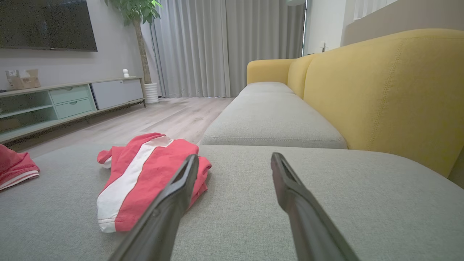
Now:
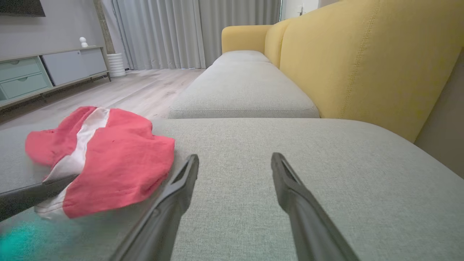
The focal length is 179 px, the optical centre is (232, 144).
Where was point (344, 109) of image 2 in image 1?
[373, 141]
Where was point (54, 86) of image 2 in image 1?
[98, 110]
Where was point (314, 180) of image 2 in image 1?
[348, 207]
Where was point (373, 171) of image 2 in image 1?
[405, 202]
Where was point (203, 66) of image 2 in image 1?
[228, 95]
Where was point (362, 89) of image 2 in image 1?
[390, 123]
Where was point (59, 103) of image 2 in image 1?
[100, 125]
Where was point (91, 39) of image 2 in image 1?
[132, 70]
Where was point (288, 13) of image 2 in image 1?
[310, 48]
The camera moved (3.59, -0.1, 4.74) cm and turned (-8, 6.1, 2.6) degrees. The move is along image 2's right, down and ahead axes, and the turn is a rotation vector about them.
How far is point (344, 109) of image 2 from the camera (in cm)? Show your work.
Match in image 1: (373, 141)
Lens distortion: small
Corrected for the turn = (373, 141) rotated by (8, -6.1, -2.6) degrees = (345, 111)
Parallax in y = 111 − 109 = 2 px, too small to triangulate
Depth ≈ 56.8 cm
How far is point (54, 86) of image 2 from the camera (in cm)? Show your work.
Match in image 1: (98, 110)
Lens distortion: too large to triangulate
Depth ≈ 186.7 cm
